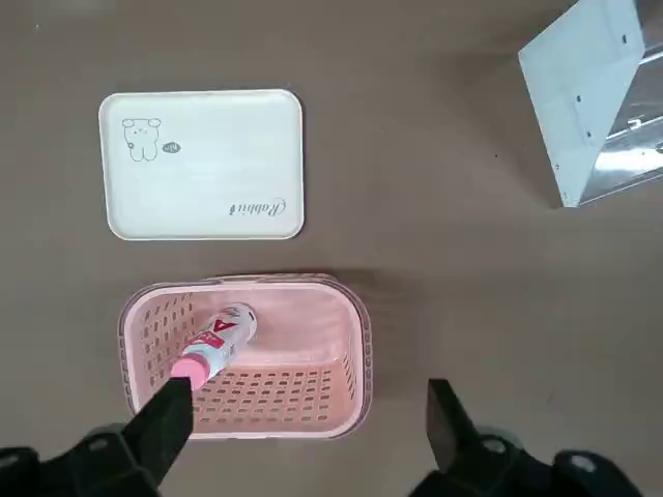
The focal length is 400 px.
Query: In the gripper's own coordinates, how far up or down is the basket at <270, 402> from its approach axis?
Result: Down by 205 mm.
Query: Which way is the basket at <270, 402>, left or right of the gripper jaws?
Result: Left.
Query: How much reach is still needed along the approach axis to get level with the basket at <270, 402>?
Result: ~377 mm.
